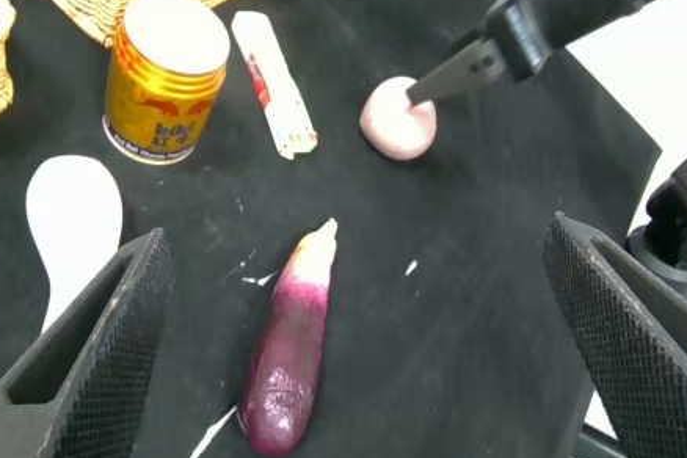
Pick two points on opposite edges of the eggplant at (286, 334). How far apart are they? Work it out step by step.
Actual size ≈ 3.5 cm
Edges: (264, 328), (321, 343)
Size in pixels = sqrt((321 - 264)^2 + (343 - 328)^2) = 59 px
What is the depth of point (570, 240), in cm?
11.2
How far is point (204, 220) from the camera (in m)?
0.336
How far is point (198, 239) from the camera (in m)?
0.328
